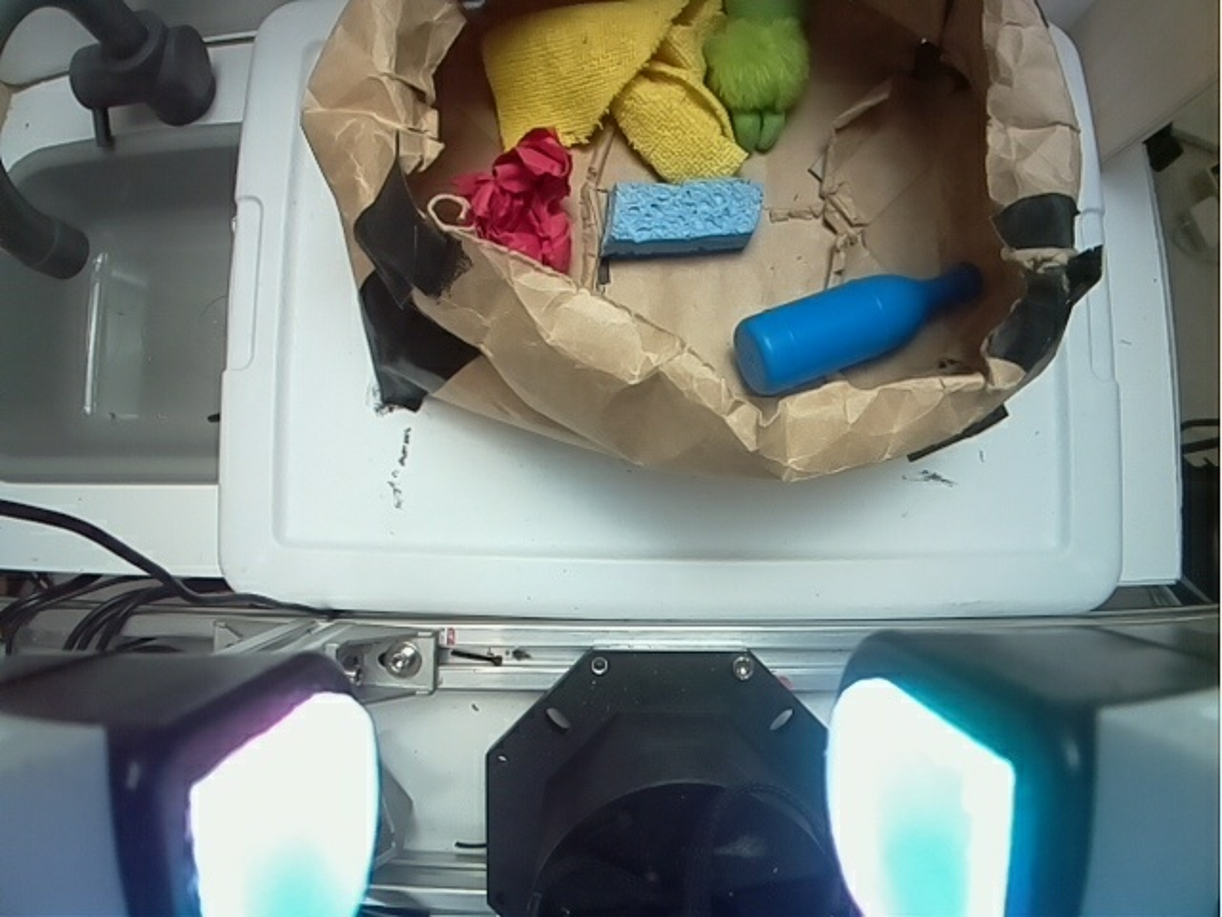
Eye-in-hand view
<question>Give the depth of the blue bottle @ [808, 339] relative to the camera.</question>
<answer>258 mm</answer>
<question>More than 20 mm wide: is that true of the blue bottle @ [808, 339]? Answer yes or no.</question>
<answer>Yes</answer>
